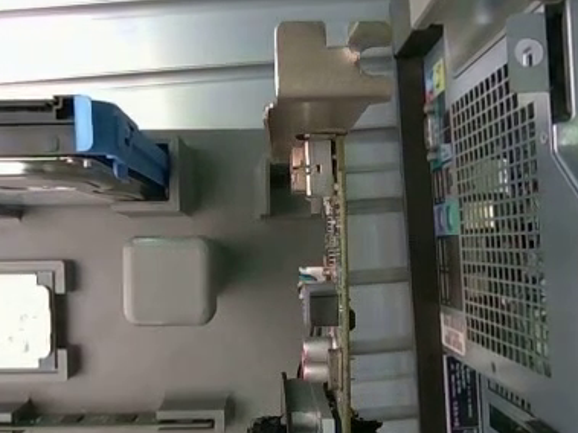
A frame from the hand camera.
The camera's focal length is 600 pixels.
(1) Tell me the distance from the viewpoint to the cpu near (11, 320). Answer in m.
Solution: about 0.31m
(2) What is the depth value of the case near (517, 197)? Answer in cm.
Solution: about 22cm
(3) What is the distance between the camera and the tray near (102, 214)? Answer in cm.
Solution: about 33cm
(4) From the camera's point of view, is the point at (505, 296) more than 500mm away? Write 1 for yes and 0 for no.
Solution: 0
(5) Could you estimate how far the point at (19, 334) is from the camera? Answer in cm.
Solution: about 31cm
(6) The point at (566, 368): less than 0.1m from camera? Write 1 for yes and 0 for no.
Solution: 0
